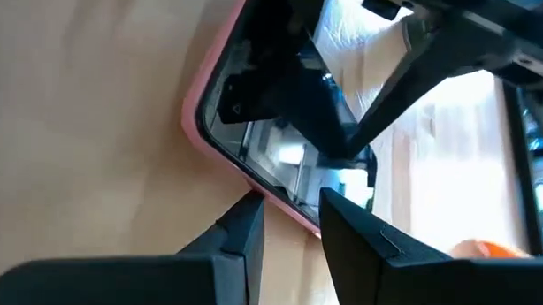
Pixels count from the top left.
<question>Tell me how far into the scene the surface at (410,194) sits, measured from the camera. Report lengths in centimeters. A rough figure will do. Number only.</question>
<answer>24</answer>
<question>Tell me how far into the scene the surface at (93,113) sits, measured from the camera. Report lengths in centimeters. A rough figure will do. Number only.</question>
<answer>11</answer>
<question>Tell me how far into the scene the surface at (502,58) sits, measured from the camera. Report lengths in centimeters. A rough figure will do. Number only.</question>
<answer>12</answer>
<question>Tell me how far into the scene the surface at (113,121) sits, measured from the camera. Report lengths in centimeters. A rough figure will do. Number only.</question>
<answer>11</answer>
